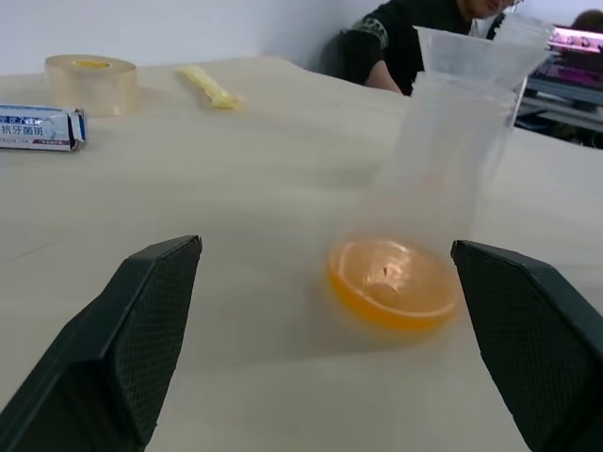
dist the spot at pixel (122, 274) to the spot at pixel (558, 321) in meters? No need to be exact. Tell me briefly.
Answer: 0.08 m
dist the spot at pixel (372, 276) to the spot at pixel (136, 379) in meters? No need to be exact. Tell me briefly.
Answer: 0.18 m
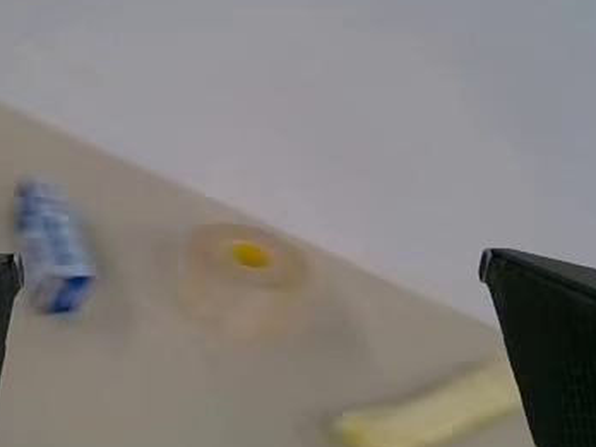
dist the spot at pixel (542, 389) to the spot at pixel (64, 315) in meters? No need to be exact. Tell me briefly.
Answer: 0.41 m
dist the spot at pixel (507, 307) to the spot at pixel (567, 358) in meters? No need to be exact. Tell me briefly.
Answer: 0.02 m
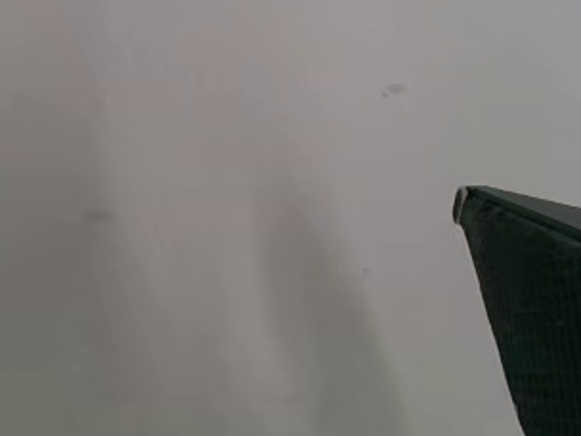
dist the spot at pixel (109, 226) to the spot at pixel (153, 224) in meters? No need to be exact. Tell me briefly.
Answer: 0.01 m
dist the spot at pixel (188, 283) to the spot at pixel (157, 371) in meters? No need to be exact. Tell me briefly.
Answer: 0.02 m
